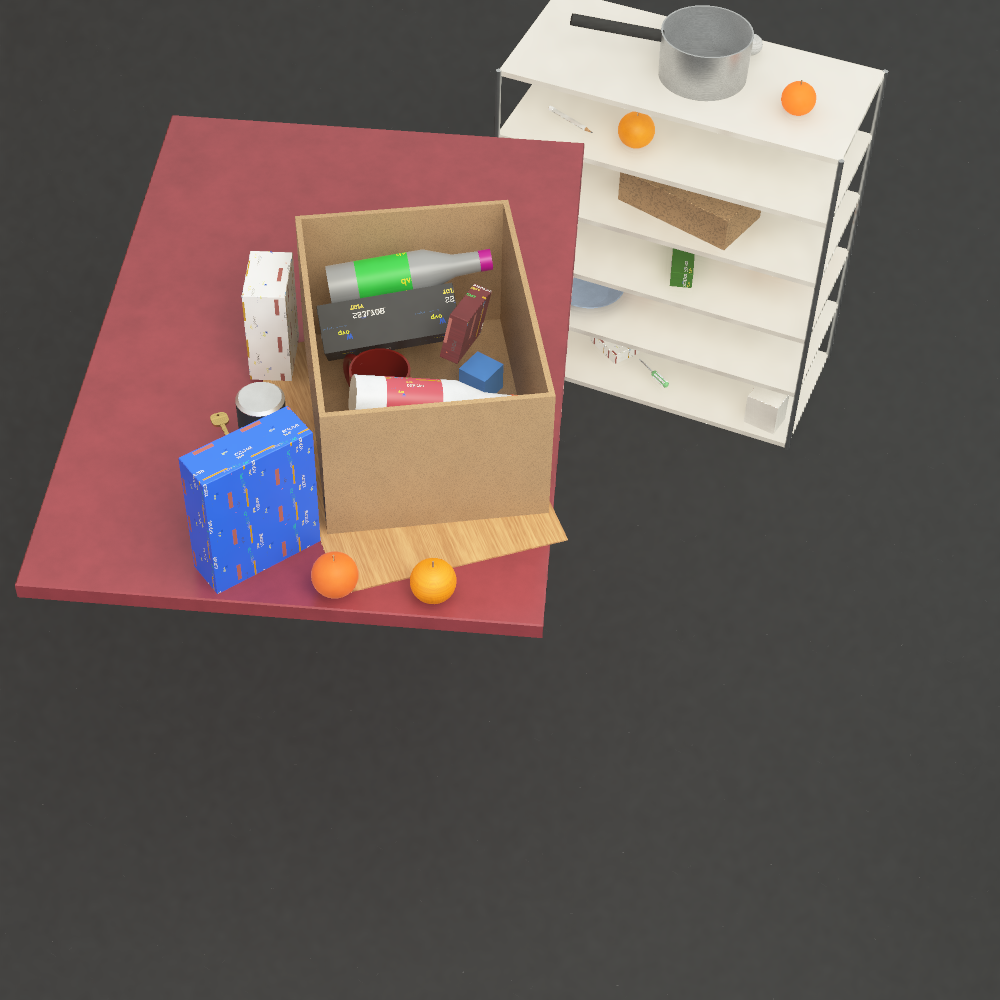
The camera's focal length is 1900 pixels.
[request] At what distance from the camera does the box at pixel x=270, y=315 appear?
[reply] approx. 2.65 metres
[request] What is the depth value of pixel x=35, y=890?
[reply] approx. 3.18 metres
[request] Say the depth of the bottle at pixel x=401, y=272.
[reply] approx. 2.64 metres
[request] Distance from the box at pixel x=270, y=315 to the bottle at pixel x=401, y=272?
[reply] approx. 0.19 metres
